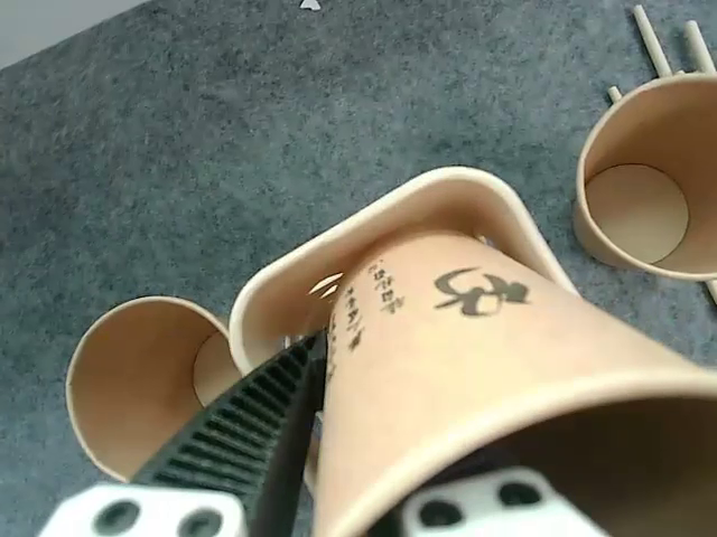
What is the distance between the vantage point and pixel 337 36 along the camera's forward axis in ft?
1.027

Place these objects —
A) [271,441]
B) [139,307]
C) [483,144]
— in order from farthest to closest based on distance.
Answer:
1. [483,144]
2. [139,307]
3. [271,441]

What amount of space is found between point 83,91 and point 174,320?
0.186 meters

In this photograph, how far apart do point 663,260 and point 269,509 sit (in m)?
0.244

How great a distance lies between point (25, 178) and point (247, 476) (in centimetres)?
31.6

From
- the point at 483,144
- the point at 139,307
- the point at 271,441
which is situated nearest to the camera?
the point at 271,441

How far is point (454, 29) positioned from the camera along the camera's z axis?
0.998ft

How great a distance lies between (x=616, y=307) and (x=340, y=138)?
0.584 feet

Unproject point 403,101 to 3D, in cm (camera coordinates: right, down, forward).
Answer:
(2.9, -9.7, 30.0)

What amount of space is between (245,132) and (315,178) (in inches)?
2.07

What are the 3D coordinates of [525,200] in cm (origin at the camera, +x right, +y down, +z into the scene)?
(9.5, -3.6, 28.0)

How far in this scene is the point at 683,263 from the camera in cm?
23.4

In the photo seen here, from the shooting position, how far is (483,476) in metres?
0.075

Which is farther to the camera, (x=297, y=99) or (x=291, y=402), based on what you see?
(x=297, y=99)

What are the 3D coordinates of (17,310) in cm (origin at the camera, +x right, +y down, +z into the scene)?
(-20.3, 2.8, 30.6)

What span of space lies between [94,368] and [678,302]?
0.914 ft

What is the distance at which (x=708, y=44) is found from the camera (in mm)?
282

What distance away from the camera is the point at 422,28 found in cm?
30.7

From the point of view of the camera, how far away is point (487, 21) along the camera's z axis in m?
0.302

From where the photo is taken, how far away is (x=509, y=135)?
0.288 meters

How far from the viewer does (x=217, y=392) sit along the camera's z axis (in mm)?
276

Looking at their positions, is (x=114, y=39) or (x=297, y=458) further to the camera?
(x=114, y=39)
